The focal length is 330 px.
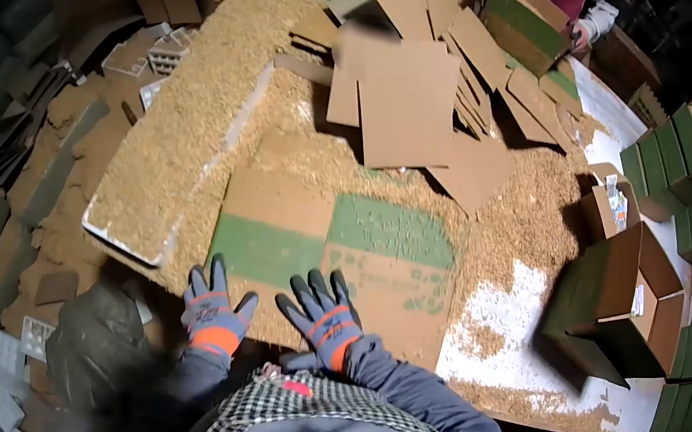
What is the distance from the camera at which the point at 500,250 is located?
0.649 m

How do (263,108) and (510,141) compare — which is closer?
(263,108)

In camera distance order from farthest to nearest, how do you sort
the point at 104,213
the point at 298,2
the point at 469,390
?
1. the point at 298,2
2. the point at 469,390
3. the point at 104,213

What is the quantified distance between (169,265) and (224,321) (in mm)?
163

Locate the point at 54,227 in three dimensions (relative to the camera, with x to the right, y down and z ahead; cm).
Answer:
(-129.7, 4.7, 106.9)

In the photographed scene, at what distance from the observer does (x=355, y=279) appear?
0.545m

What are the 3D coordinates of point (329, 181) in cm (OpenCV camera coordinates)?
(-2.8, -6.0, 57.9)

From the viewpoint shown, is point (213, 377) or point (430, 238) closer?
point (213, 377)

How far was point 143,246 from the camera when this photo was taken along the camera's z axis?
18.13 inches

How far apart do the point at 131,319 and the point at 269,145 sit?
2.995 ft

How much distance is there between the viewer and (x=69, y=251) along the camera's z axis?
1.084m

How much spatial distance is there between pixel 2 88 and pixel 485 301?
210.8 cm

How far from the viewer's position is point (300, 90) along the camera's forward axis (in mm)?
669

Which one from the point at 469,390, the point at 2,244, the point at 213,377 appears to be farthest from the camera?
the point at 2,244

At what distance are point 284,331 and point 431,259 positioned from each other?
10.99 inches

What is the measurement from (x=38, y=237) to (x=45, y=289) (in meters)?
0.254

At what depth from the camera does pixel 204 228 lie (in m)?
0.520

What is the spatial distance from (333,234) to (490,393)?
46.0cm

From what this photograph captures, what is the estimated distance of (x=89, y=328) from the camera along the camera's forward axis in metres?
0.884

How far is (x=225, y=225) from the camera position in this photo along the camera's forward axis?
52.0 centimetres

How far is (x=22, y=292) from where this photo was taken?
919mm

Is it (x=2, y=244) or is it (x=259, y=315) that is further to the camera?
(x=2, y=244)

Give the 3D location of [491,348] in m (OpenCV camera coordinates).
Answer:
(0.310, 0.258, 0.594)
